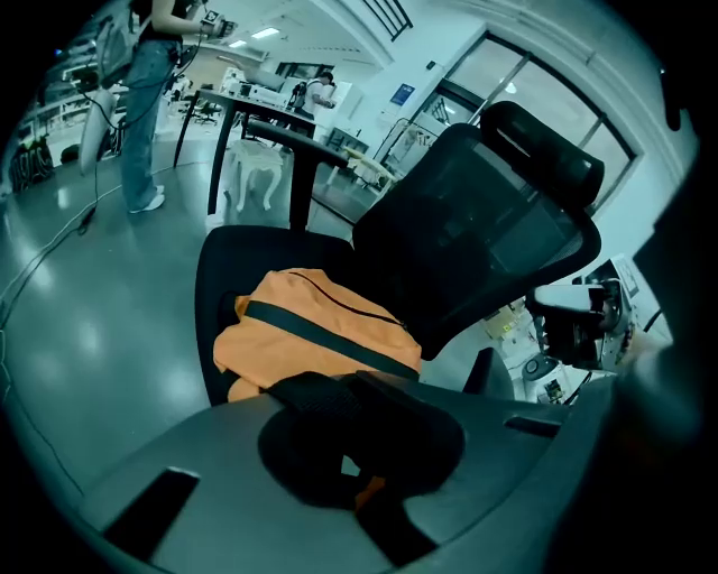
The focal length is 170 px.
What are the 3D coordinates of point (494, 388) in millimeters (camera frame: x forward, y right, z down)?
(128, 136, 103)

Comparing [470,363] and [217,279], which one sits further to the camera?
[470,363]

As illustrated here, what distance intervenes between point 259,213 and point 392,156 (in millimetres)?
2712

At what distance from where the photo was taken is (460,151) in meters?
0.352

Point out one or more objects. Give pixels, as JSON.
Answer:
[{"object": "backpack", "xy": [314, 332]}, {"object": "black strap", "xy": [320, 396]}]

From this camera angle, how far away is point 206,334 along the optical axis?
22.1 centimetres

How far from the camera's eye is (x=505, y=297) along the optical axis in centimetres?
29.4

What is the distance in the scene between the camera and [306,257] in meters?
0.433

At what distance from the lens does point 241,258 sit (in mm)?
325

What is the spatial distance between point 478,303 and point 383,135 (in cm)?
346.9

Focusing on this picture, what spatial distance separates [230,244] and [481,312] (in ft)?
1.898

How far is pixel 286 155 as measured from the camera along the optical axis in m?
2.252

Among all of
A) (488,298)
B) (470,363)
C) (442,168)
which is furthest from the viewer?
(470,363)

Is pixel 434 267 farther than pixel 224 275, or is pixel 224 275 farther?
pixel 434 267

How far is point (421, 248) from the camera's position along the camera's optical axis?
423 mm

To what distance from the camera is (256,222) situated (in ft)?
3.371

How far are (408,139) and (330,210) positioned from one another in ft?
9.003

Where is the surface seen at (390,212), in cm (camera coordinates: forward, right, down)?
(46.6, 9.5, -21.8)
